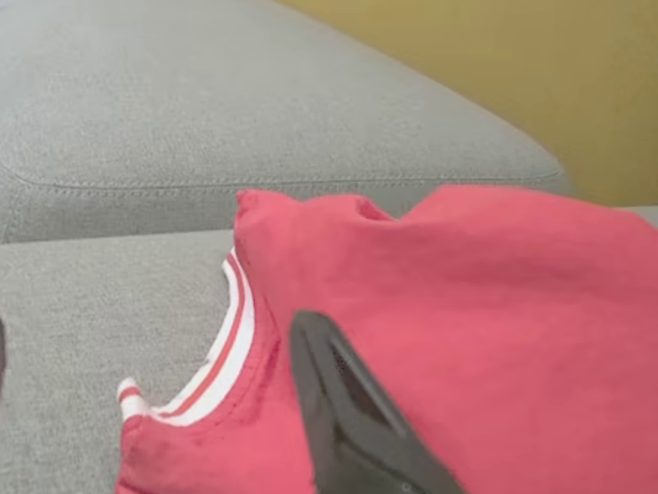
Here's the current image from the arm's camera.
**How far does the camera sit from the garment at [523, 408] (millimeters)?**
209 millimeters.

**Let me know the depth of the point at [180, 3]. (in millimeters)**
1012 millimeters.

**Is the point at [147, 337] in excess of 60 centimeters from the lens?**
No.

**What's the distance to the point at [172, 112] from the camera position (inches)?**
24.0 inches.

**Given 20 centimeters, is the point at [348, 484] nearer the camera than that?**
Yes.

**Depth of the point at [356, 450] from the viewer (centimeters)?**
8.3 centimeters.

